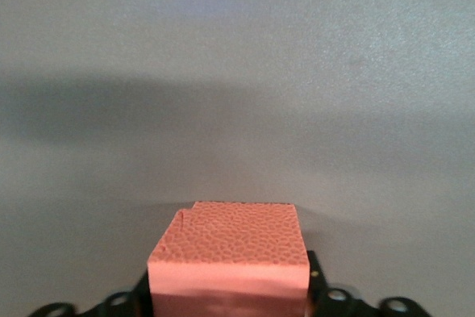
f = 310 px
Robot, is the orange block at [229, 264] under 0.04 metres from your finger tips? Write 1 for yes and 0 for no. 0
